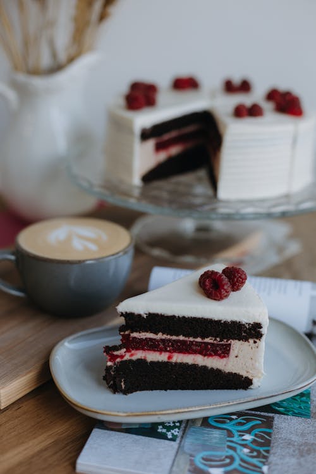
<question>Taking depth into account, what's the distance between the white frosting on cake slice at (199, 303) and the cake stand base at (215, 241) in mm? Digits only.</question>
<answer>277</answer>
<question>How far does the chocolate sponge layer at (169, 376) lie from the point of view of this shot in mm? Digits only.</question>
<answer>641</answer>
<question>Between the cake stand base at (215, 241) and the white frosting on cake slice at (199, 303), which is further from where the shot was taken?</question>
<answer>cake stand base</answer>
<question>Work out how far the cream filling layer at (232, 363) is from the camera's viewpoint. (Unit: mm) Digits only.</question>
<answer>643</answer>
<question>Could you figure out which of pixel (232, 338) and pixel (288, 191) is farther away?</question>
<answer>pixel (288, 191)</answer>
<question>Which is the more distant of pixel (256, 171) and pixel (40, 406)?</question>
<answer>pixel (256, 171)</answer>
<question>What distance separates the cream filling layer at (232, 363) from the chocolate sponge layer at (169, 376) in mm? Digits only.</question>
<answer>45</answer>
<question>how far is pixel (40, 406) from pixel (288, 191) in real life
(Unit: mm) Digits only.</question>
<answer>335</answer>
